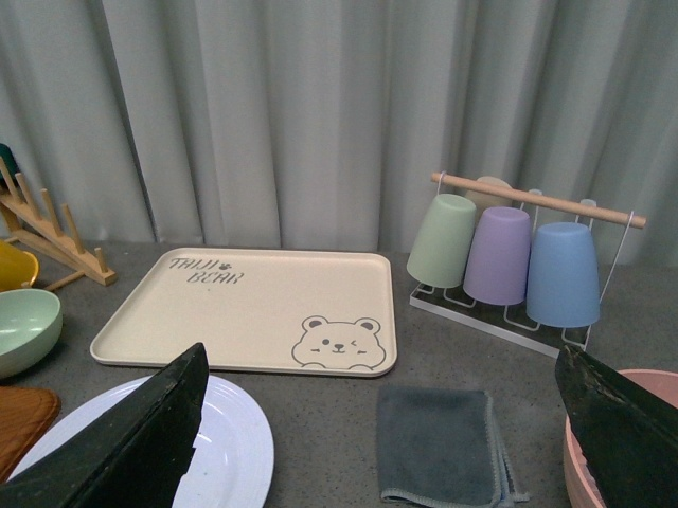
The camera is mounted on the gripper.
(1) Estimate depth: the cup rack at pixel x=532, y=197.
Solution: 51.6 cm
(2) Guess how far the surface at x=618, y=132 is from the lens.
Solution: 68.1 cm
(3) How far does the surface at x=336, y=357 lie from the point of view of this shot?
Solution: 52.5 cm
